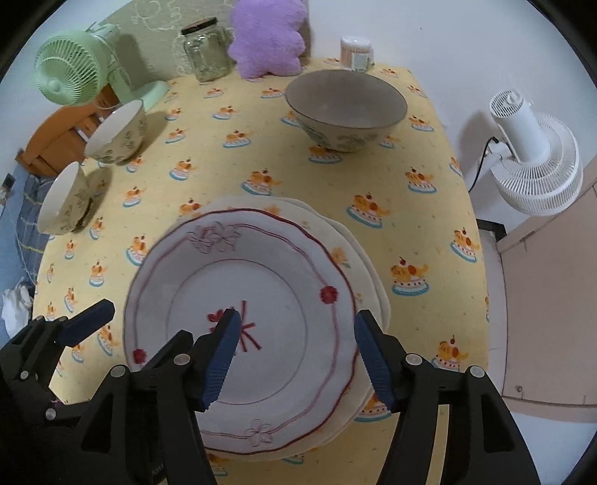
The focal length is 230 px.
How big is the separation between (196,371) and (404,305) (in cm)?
17.5

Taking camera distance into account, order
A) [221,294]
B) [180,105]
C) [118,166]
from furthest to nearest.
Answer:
[180,105] > [118,166] > [221,294]

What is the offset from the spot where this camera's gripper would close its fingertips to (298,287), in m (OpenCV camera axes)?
(0.000, -0.014, 0.034)

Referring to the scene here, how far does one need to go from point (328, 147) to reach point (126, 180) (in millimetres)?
298

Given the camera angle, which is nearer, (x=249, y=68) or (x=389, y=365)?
(x=389, y=365)

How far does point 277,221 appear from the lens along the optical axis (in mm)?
163

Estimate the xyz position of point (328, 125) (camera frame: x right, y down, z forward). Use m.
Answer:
(0.027, -0.111, 0.172)

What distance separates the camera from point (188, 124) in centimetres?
29.4

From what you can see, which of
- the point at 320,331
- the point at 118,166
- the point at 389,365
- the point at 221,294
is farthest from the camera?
the point at 118,166

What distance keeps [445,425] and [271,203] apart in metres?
0.263

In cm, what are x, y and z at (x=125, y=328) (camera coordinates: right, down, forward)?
(-13.8, 5.8, 14.0)

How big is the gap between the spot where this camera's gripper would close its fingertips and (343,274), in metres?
0.042

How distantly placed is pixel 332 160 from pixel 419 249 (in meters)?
0.135

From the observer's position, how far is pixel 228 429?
12.1 centimetres

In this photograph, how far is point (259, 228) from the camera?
0.543 feet

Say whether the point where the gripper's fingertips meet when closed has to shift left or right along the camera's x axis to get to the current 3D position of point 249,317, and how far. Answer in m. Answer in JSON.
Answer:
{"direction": "left", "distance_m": 0.037}

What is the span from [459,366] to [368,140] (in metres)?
0.232

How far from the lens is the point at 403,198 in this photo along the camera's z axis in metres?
0.221

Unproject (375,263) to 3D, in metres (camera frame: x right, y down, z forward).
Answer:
(0.071, 0.007, 0.200)

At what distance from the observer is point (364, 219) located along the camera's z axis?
0.706 feet

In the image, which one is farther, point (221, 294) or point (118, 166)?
point (118, 166)

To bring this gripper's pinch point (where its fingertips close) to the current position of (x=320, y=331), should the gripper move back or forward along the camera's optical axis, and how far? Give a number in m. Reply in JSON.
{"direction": "forward", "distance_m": 0.019}

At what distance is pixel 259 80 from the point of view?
1.056 feet

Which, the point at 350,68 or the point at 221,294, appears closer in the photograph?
the point at 221,294

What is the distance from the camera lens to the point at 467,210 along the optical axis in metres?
0.212

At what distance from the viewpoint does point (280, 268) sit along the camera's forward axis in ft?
0.553

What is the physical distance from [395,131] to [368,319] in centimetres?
27.0
